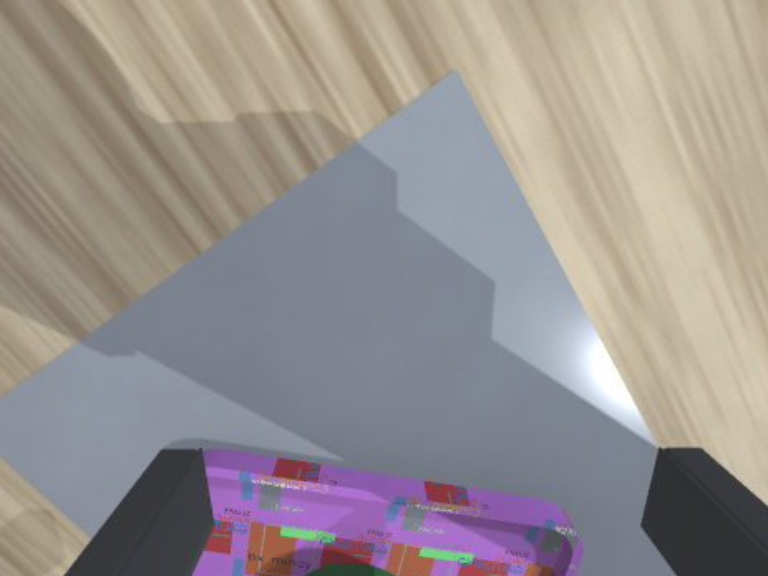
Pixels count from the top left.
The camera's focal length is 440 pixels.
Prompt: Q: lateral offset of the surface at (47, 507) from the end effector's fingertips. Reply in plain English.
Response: Estimate: 14.5 centimeters to the left.

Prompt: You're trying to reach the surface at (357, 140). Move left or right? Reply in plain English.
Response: From what I can see, left.

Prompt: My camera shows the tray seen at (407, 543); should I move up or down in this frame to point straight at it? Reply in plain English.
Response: The gripper should go down.

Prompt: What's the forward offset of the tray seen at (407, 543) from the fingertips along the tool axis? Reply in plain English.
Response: The tray seen at (407, 543): 4.9 centimeters.

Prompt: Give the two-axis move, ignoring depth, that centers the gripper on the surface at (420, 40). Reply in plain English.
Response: 0.1 centimeters to the left and 10.9 centimeters up to line up with the surface at (420, 40).

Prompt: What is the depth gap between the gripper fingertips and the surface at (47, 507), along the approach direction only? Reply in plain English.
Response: 5.1 centimeters from the fingertips.

